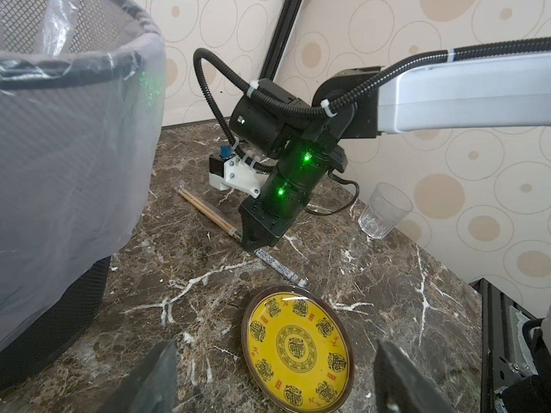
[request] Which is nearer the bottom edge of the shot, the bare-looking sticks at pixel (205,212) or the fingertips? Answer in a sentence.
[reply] The fingertips are nearer the bottom of the shot than the bare-looking sticks at pixel (205,212).
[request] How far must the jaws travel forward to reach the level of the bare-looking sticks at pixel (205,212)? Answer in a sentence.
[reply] Projected onto the approach axis, the distance from the fingertips to the bare-looking sticks at pixel (205,212) comes to 350 millimeters.
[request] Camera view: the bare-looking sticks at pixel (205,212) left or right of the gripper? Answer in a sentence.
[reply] Measured against the claw, the bare-looking sticks at pixel (205,212) lies left.
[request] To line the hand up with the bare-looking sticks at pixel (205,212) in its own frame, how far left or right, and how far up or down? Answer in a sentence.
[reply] Aligning the claw with the bare-looking sticks at pixel (205,212) in the tool frame takes 114 millimeters left and 153 millimeters down.
